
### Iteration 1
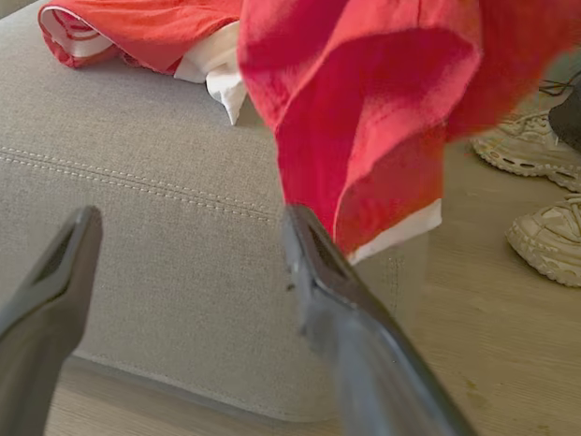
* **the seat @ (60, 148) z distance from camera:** 35 cm.
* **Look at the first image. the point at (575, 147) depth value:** 103 cm.

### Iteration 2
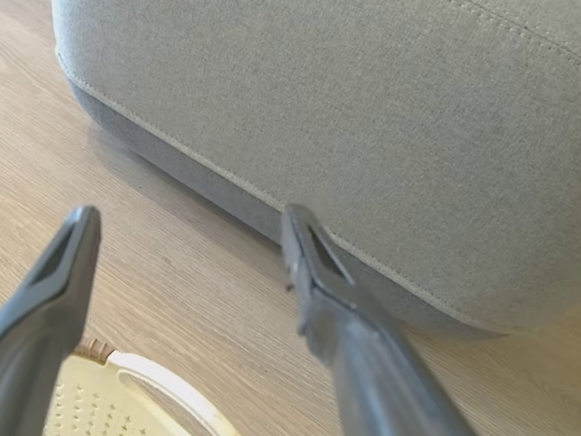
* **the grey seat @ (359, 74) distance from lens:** 34 cm.
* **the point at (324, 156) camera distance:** 39 cm.

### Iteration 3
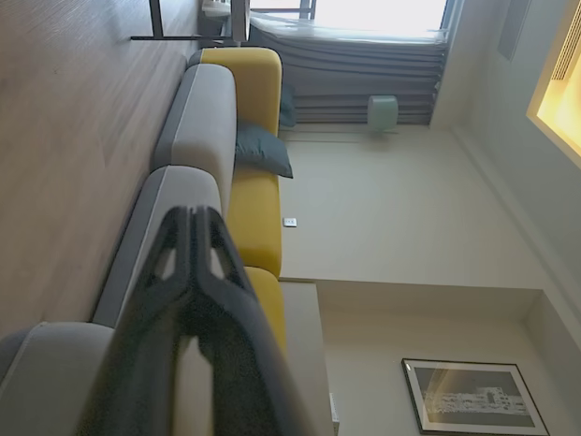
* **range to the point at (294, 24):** 359 cm.

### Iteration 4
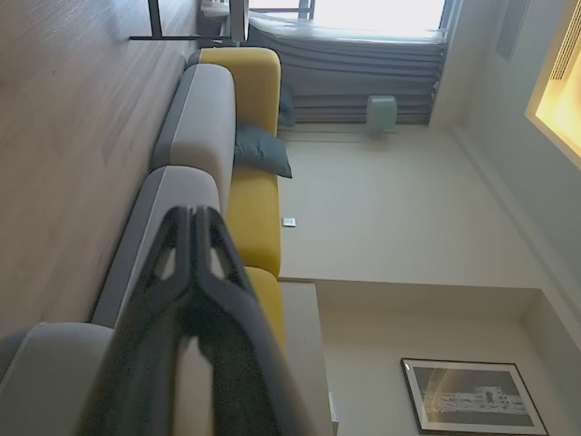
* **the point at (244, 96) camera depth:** 296 cm.
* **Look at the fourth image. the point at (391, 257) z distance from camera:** 286 cm.

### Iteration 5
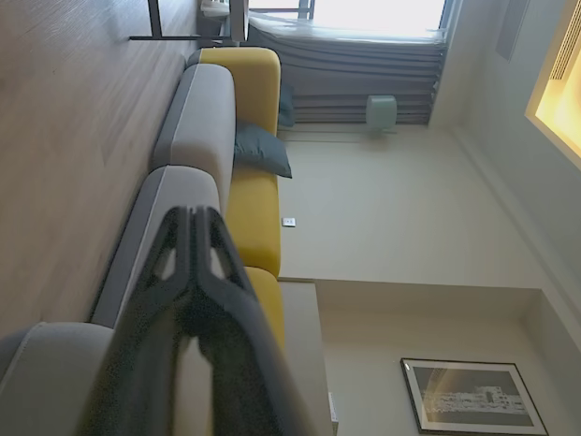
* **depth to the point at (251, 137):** 292 cm.
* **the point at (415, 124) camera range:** 409 cm.
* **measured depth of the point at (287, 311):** 245 cm.
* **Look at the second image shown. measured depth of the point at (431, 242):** 40 cm.
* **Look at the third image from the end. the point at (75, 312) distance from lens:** 124 cm.
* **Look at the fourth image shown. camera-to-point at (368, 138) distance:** 389 cm.
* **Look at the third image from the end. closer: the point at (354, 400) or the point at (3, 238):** The point at (3, 238).
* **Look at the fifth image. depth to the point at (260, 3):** 357 cm.
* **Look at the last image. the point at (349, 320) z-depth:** 279 cm.
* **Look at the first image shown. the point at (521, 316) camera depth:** 79 cm.
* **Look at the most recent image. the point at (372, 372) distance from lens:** 254 cm.
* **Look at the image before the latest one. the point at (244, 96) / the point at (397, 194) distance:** 126 cm.
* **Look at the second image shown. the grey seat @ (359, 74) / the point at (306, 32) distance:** 5 cm.
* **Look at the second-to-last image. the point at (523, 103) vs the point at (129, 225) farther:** The point at (523, 103).
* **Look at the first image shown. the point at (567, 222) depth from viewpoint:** 85 cm.
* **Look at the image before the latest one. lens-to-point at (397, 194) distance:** 334 cm.
